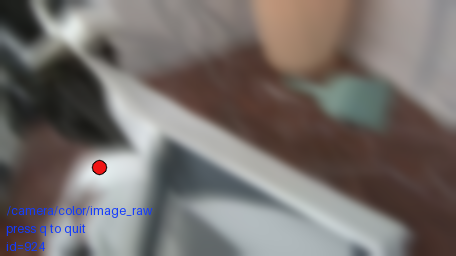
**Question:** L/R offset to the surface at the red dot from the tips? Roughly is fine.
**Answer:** left: 10 centimetres

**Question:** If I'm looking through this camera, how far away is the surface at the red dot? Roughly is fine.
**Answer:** 23 centimetres

